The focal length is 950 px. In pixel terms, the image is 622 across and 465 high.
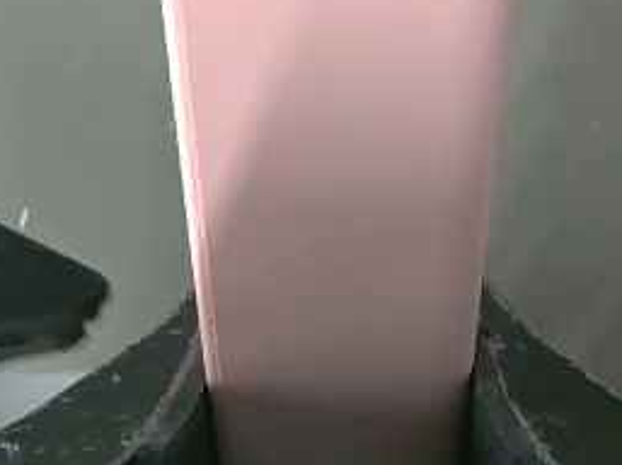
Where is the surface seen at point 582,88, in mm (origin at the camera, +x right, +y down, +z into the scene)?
(60, -32, 203)

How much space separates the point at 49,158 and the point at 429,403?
0.924ft

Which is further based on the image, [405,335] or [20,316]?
[20,316]

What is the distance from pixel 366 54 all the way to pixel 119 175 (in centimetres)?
25.4

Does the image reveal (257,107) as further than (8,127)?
No

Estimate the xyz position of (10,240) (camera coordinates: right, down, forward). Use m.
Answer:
(-0.046, 0.001, 0.149)

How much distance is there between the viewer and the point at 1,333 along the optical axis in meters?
0.138

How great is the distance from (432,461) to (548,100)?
0.483 ft

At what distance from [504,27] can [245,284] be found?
33mm

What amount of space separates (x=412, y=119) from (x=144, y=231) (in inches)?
9.43

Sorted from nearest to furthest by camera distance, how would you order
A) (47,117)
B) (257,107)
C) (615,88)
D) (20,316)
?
(257,107)
(20,316)
(615,88)
(47,117)

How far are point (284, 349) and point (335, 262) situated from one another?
1.1 centimetres

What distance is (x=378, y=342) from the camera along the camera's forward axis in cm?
9.1

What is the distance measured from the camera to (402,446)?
8.0 centimetres

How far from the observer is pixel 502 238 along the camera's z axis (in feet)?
0.712

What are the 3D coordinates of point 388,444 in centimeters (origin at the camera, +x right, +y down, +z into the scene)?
(0.7, 1.8, 8.1)

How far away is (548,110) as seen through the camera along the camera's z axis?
209 mm

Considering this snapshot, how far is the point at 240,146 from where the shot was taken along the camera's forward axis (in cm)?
7.9

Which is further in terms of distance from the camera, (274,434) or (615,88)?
(615,88)

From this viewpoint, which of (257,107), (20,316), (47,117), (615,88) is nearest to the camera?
(257,107)

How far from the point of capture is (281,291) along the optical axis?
0.288 ft

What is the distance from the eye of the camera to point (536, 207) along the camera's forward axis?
8.30 inches

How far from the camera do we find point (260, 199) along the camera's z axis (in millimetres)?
82
